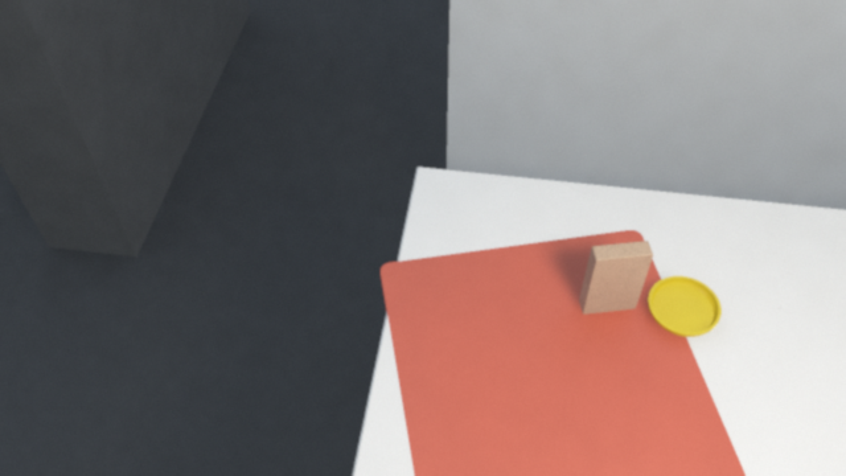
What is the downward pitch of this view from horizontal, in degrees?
51
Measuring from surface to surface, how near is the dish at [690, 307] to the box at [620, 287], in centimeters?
1.0
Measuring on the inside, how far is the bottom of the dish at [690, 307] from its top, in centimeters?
0.7
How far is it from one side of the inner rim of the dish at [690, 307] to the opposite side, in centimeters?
5.9
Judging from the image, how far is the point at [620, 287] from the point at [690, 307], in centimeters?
7.8
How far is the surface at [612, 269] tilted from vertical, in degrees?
0
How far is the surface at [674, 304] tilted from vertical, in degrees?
90
